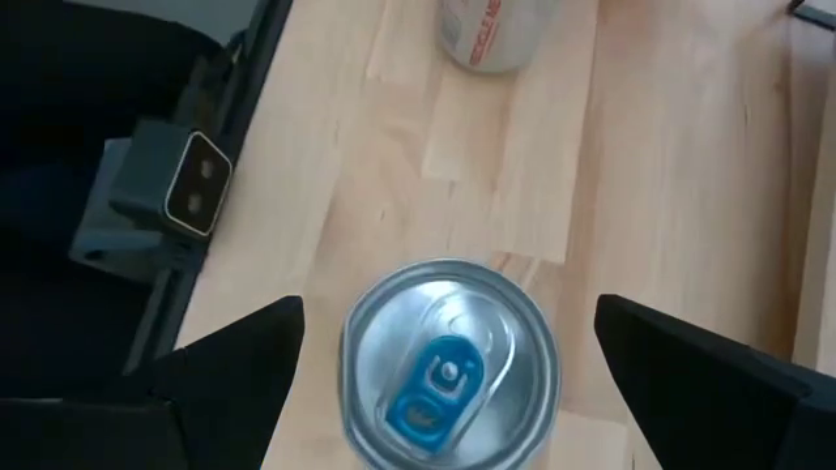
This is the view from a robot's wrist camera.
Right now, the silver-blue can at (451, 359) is 2.1 centimetres from the gripper tips.
